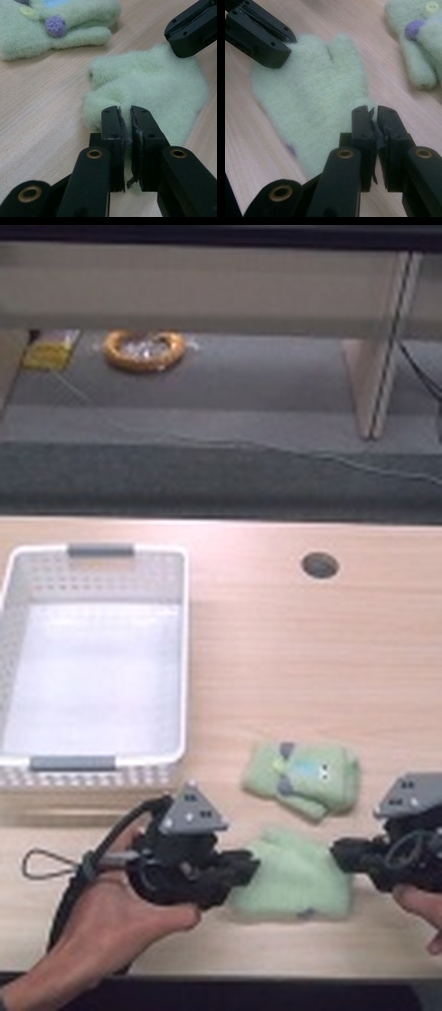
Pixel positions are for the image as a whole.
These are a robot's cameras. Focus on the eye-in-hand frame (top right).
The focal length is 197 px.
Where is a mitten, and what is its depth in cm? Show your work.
Location: (312, 90)
Edges: (273, 126), (363, 70)
Size in pixels = sqrt((363 - 273)^2 + (126 - 70)^2) = 106 px
Actual size: about 7.9 cm
Distance from the camera = focal length * actual size / size in pixels = 197 * 7.9 / 106 = 14.7 cm
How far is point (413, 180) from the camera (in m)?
0.063
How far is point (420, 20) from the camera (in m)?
0.147
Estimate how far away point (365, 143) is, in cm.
7.5
